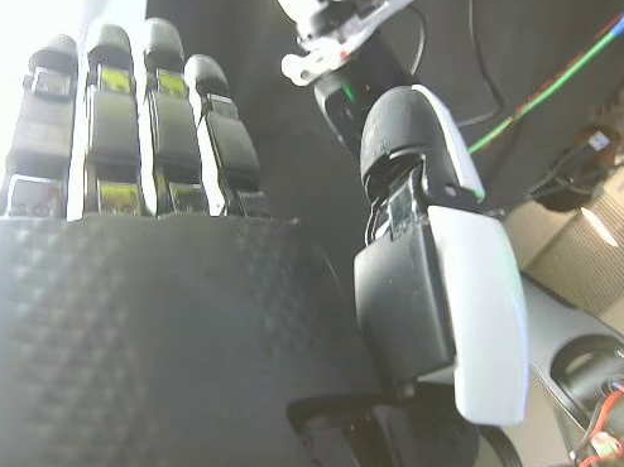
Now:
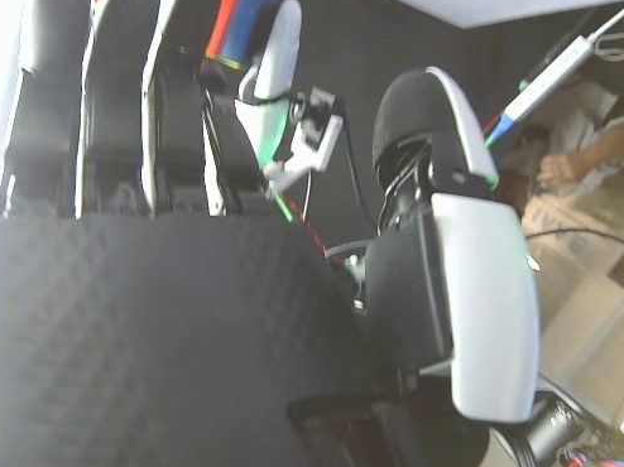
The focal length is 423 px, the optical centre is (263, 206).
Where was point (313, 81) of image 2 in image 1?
hidden
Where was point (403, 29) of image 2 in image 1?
out of view
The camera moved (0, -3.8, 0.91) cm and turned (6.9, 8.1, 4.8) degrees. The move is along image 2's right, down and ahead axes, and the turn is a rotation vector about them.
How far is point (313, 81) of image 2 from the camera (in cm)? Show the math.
Same point in image 1: hidden, so can't triangulate
Depth by eye ~ 88.4 cm
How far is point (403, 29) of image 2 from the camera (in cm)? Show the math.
Same point in image 1: out of view, so can't triangulate
Depth by eye ~ 85.4 cm
